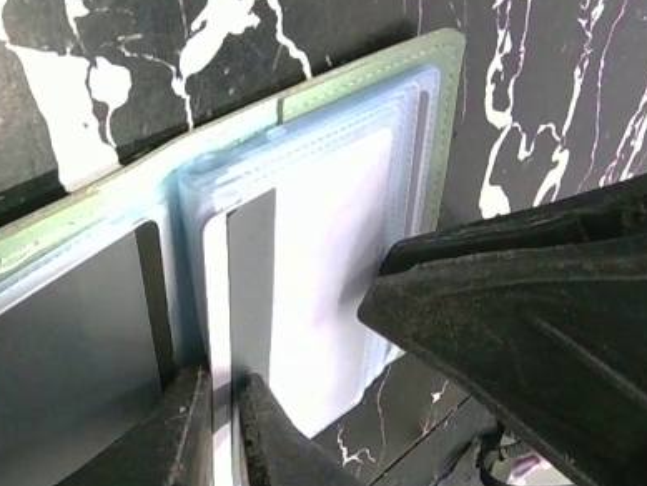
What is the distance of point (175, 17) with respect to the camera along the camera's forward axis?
11.0cm

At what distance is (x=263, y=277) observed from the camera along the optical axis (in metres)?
0.14

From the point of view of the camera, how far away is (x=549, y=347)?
0.14 m

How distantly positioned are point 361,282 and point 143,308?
2.56 inches

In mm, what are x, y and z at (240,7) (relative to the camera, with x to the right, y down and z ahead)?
(-15, -42, 120)

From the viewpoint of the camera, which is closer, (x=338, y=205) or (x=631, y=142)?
(x=338, y=205)

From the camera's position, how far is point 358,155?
5.98 inches

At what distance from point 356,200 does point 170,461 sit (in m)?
0.09

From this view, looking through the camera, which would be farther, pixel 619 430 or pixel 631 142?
pixel 631 142

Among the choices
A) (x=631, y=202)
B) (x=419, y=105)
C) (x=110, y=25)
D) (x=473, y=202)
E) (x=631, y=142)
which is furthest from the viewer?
(x=631, y=142)

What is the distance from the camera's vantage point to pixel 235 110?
128mm

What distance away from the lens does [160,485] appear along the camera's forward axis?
0.255 ft

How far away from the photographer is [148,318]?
127 mm

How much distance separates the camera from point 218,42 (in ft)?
0.39

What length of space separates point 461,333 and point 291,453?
0.07 m

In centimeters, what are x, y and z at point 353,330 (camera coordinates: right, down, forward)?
(0.8, 2.4, 18.0)

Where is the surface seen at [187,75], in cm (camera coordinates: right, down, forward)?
(-2.4, -2.9, 11.6)

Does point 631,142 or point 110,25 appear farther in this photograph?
point 631,142

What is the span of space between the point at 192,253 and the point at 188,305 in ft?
0.04

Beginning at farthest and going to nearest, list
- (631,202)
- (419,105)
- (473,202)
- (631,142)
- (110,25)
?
(631,142), (473,202), (419,105), (631,202), (110,25)

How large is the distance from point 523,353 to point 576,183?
0.17 m

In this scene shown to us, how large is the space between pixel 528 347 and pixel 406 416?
12.6cm

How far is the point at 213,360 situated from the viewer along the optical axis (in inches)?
5.44
